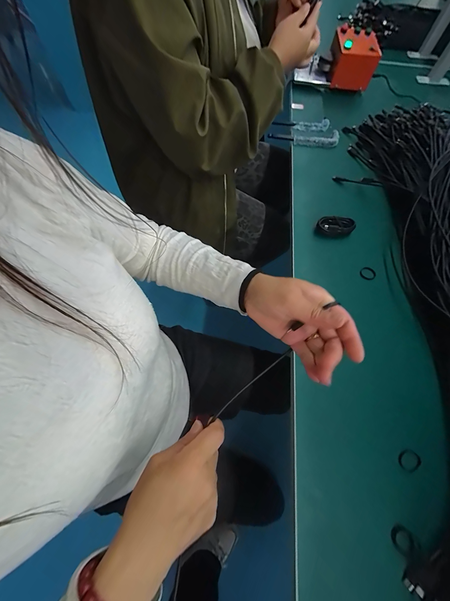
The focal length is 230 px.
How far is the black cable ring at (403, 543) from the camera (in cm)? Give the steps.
Endpoints: (391, 528), (413, 555)
True span ≈ 4.1 cm
Apparent span = √((413 - 391)² + (555 - 528)²) = 35 px
Depth = focal length · true span / apparent span = 230 · 4.1 / 35 = 26.9 cm
